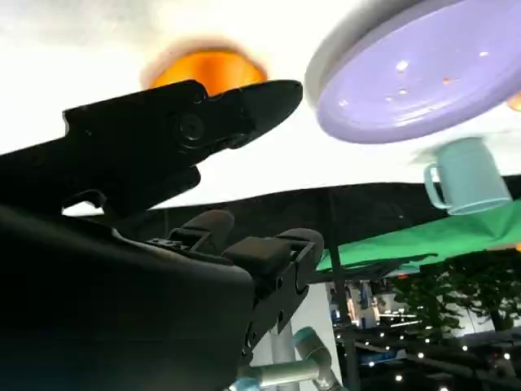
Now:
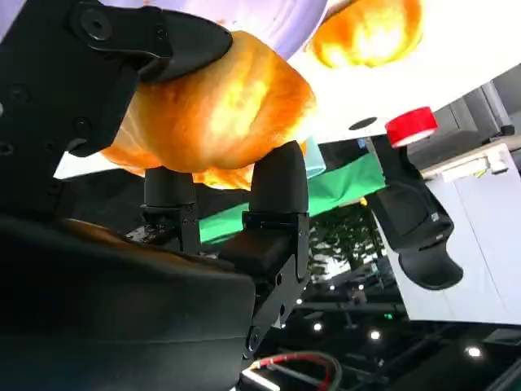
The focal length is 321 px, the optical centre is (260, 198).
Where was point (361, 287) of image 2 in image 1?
[506, 356]
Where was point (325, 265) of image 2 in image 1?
[459, 318]
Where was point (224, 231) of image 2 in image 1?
[369, 257]
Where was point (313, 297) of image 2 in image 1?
[439, 354]
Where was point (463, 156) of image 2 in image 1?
out of view
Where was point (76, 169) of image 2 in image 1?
[276, 187]
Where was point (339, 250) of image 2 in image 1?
[479, 303]
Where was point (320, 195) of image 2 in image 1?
[476, 232]
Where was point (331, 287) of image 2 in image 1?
[464, 348]
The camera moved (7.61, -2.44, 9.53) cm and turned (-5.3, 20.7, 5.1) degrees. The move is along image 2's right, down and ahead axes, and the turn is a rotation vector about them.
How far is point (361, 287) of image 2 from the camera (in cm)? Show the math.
In image 1: (506, 356)
Lens distortion: small
With the camera's turn undone = (506, 356) rotated by (5.3, -20.7, -5.1) degrees = (361, 284)
Disparity in y = 284 - 287 = -3 px, too small to triangulate
Depth by eye ≈ 550.9 cm
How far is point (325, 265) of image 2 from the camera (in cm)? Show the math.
In image 1: (459, 318)
Lens distortion: small
With the camera's turn undone = (459, 318) rotated by (5.3, -20.7, -5.1) degrees = (327, 261)
Disparity in y = 261 - 265 = -4 px, too small to triangulate
Depth by eye ≈ 451.2 cm
